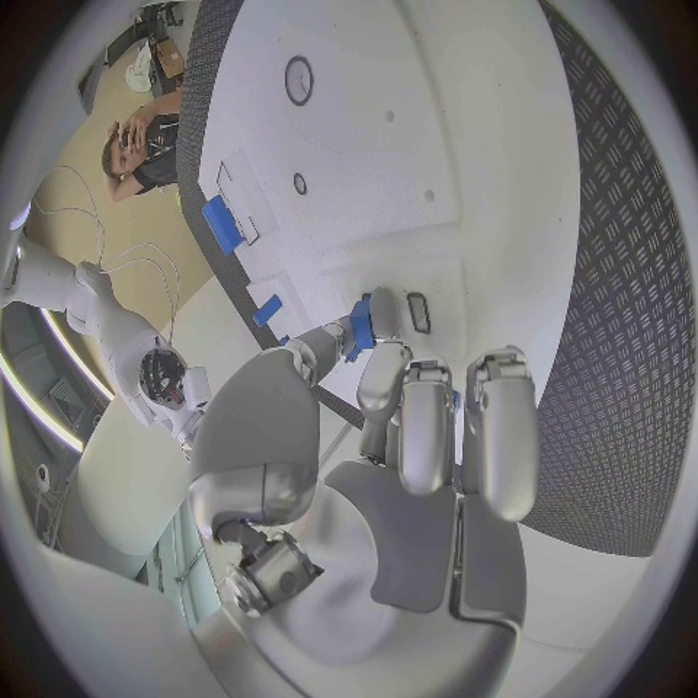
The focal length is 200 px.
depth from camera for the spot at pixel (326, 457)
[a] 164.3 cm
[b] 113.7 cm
b
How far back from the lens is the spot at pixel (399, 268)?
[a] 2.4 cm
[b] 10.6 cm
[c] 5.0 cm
b
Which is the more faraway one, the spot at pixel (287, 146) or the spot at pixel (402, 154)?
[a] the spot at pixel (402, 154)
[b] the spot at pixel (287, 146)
b
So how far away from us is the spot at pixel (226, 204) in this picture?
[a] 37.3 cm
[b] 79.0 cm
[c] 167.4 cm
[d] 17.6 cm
d
